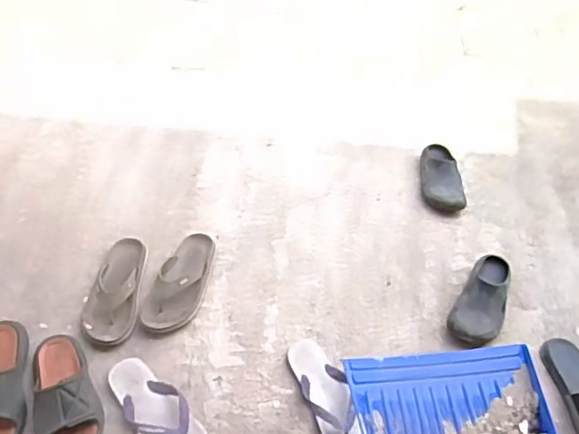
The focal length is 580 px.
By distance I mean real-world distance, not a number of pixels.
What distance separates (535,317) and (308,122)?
89.9 cm

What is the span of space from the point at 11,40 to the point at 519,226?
5.083ft

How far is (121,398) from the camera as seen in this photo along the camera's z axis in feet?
3.613

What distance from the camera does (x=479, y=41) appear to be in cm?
199.1

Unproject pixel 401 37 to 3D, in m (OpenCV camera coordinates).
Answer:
(0.408, -0.652, 2.062)

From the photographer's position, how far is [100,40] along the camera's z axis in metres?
1.883

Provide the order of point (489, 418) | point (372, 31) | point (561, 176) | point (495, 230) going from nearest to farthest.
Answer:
1. point (489, 418)
2. point (495, 230)
3. point (561, 176)
4. point (372, 31)

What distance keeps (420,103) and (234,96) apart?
1.999ft

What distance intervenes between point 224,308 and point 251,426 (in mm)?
266

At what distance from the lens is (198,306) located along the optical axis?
125.5cm

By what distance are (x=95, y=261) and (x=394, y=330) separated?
0.678 m

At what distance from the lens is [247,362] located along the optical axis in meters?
1.158

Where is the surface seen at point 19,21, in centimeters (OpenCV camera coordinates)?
(-87.0, -63.4, 184.8)

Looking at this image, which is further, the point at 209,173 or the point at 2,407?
the point at 209,173

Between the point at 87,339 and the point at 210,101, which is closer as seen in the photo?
the point at 87,339

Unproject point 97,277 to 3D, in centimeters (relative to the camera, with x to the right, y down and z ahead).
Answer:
(-40.6, 12.7, 123.1)

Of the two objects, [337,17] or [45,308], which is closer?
[45,308]

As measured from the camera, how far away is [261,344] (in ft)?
3.899

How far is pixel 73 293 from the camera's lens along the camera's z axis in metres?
1.255

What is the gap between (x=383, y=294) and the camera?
1.298 metres

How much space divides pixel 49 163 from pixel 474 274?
3.588ft

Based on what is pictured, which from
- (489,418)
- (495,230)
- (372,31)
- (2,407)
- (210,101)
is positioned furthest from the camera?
(372,31)

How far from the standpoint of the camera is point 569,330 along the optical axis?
1.255 metres
